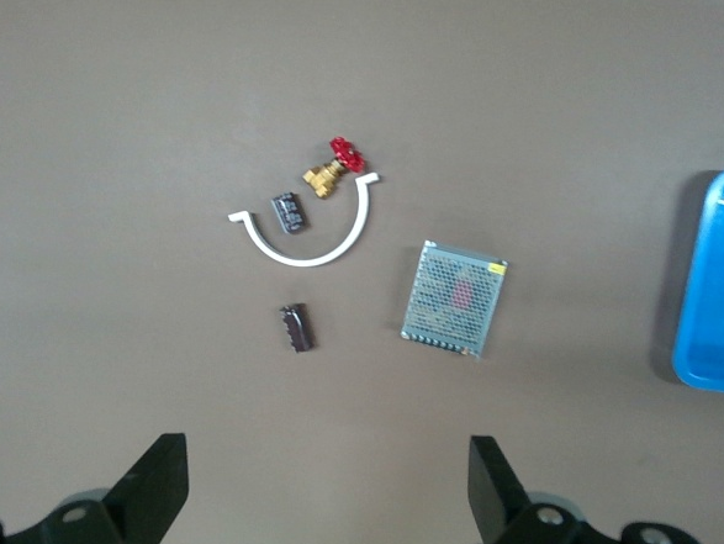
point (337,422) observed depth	25.9 in.
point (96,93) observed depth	25.3 in.
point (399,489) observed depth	25.9 in.
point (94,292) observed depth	26.6 in.
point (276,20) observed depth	24.0 in.
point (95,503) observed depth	4.3 in.
